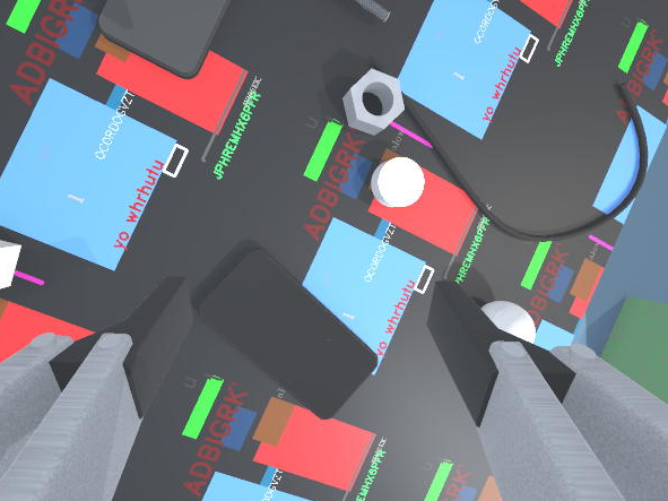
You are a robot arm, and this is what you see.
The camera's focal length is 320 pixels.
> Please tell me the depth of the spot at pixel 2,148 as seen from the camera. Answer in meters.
0.194 meters
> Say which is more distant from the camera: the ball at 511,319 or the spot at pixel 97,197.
the ball at 511,319
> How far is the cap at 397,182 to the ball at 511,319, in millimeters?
137 millimeters
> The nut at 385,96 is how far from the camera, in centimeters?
24.9 centimeters
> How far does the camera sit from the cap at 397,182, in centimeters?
25.4 centimeters
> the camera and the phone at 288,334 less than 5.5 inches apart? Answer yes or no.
no
